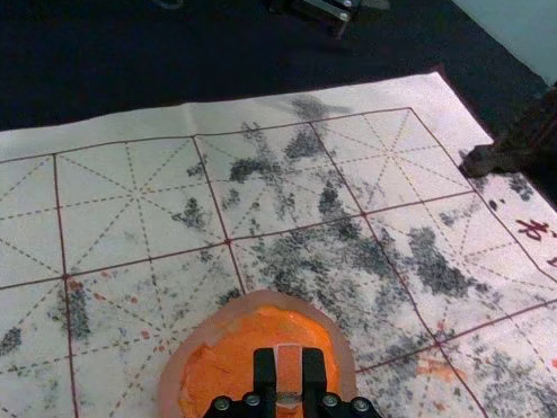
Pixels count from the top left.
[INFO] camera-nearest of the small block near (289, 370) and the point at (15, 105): The small block near (289, 370).
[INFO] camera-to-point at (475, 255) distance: 12 inches.
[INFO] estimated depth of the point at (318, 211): 12 inches.
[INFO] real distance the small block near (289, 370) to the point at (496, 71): 16 inches.
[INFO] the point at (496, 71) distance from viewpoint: 18 inches.
